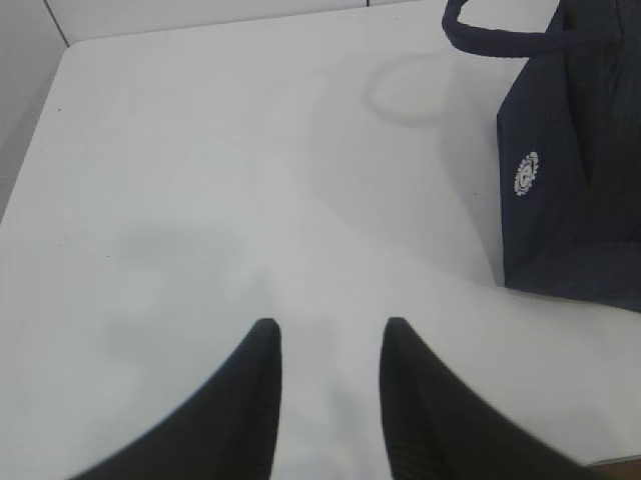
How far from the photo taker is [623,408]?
337mm

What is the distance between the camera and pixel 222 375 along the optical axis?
0.089 meters

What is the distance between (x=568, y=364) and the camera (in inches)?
14.06

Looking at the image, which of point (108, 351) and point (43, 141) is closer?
point (108, 351)

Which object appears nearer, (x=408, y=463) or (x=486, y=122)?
(x=408, y=463)

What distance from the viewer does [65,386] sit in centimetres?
36.7

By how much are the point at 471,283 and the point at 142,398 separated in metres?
0.266

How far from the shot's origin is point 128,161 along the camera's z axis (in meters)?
0.507

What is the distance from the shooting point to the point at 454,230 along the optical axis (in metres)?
0.432

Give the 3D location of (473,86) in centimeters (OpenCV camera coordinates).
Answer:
(16.9, -15.2, 54.9)

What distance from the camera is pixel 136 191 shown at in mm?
482

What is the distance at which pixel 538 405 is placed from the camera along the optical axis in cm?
34.1

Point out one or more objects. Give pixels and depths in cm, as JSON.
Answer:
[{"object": "small white round emblem", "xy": [526, 173], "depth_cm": 37.2}]

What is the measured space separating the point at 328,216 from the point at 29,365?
10.45 inches

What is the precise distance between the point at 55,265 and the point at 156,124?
187mm

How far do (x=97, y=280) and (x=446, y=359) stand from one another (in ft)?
0.959

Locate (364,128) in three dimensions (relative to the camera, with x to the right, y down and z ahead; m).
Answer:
(0.046, -0.100, 0.519)

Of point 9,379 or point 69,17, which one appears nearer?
point 9,379
